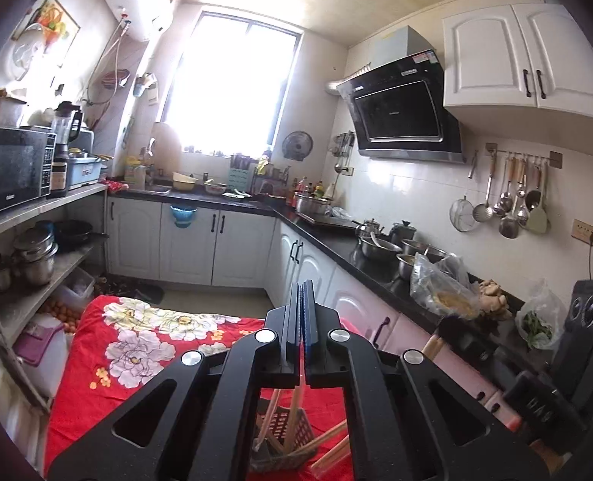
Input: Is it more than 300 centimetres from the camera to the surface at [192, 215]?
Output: no
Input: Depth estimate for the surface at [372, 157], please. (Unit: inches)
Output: 64.2 inches
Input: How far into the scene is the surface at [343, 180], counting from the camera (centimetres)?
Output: 195.6 centimetres
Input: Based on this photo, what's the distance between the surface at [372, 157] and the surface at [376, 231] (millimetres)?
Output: 779 millimetres
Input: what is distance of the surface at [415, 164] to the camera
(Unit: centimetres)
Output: 123.7 centimetres
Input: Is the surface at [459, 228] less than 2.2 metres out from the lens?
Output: yes
